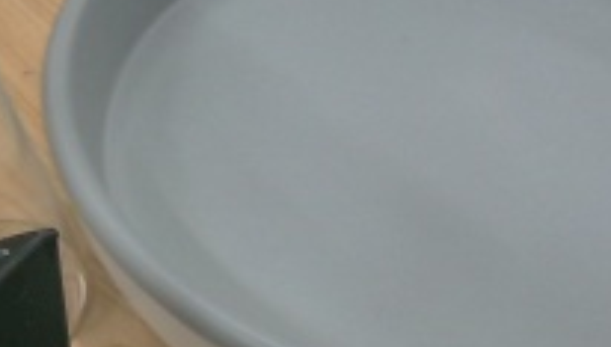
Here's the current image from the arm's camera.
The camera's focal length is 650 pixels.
Query: Give the pixel coordinates of the plate.
Result: x=499, y=126
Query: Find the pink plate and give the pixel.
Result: can't see any pink plate
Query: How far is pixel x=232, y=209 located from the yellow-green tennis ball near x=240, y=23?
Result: not visible
